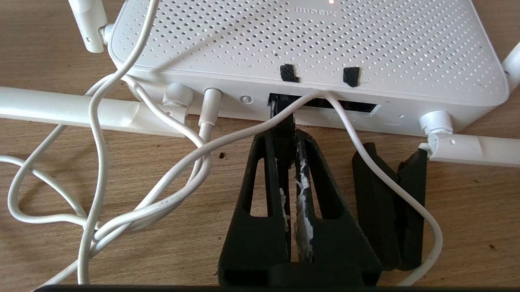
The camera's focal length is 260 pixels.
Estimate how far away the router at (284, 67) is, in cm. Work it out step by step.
Real span ≈ 21.1 cm
Endpoints: (132, 67), (502, 67)
Span in the image = 502 - 132 = 370 px
Distance from the camera = focal length * real span / span in the image = 260 * 21.1 / 370 = 14.8 cm
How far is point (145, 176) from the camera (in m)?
0.146
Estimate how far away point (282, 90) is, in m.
0.140
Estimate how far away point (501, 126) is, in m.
0.182
